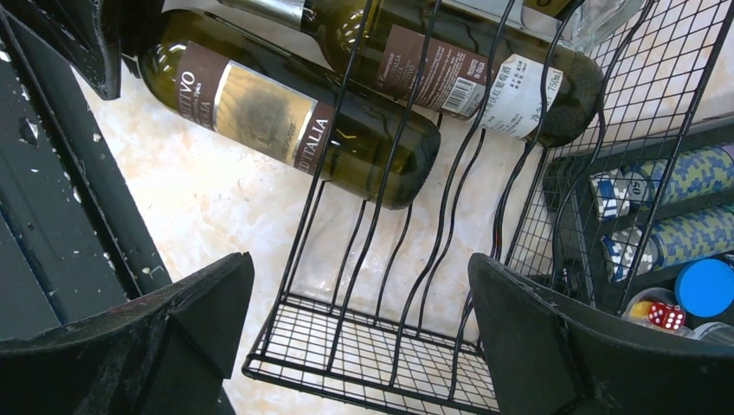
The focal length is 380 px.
- For someone standing behind the camera and facing the same way, is the brown label seen at (454,73) to their right or left of the bottle seen at (238,86)?
(A) left
(B) right
- B
- Along the image's horizontal, which way should someone push the bottle seen at (238,86) to move it toward the brown label seen at (454,73), left or right?
(A) right
(B) left
- A
